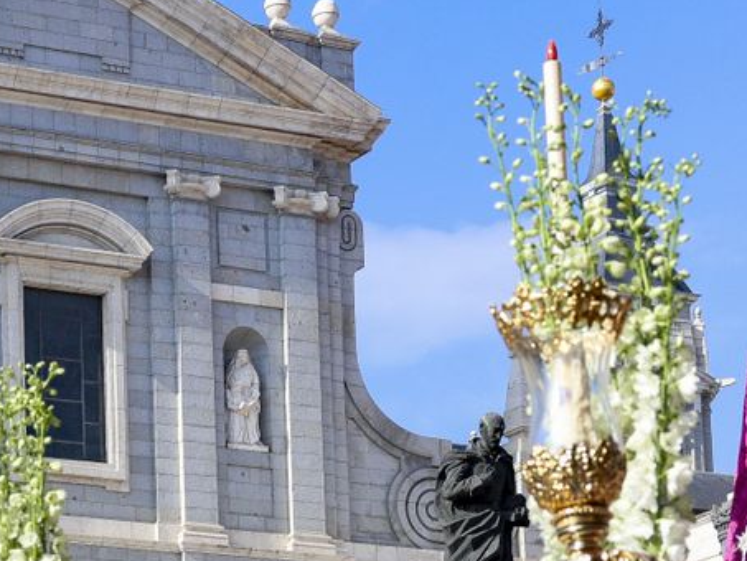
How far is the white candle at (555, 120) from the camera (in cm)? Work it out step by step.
Opposite edges: (550, 41), (558, 183)
Physical size ≈ 33.4 cm
Size in pixels = √((558 − 550)² + (183 − 41)²) = 142 px
Focal length ≈ 3280 px
Distance from the camera = focal length × physical size / size in pixels = 3280 × 33.4 / 142 = 771.5 cm
